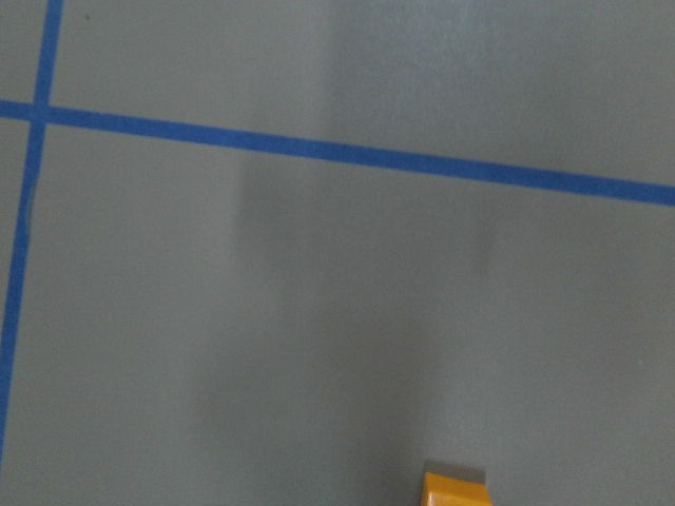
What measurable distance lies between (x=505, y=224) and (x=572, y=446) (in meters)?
0.117

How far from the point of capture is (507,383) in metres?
0.246

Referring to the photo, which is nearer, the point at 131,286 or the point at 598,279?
the point at 598,279

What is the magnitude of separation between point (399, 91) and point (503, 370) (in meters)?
0.150

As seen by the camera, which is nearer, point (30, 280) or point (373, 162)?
point (373, 162)

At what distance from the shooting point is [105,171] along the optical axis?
262 mm

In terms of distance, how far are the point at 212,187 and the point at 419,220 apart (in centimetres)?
10.9

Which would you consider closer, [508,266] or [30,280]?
[508,266]

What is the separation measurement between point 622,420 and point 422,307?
113 mm

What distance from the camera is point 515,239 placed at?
24.2 cm

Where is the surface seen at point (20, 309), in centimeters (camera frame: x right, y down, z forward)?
(-17.8, 3.2, 27.2)

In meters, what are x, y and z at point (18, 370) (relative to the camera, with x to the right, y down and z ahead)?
(-0.179, 0.067, 0.272)

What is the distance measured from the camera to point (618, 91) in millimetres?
235

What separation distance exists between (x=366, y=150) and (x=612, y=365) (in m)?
0.162

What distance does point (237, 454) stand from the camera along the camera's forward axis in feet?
0.853

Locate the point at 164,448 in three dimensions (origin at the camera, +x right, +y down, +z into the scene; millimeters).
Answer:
(-95, 107, 264)

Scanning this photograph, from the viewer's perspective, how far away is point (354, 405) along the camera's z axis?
10.01 inches

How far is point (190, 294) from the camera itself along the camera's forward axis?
0.851 ft

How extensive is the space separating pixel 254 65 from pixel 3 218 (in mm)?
163

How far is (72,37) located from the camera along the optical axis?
261mm

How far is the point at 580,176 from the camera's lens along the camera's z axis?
23.8 cm
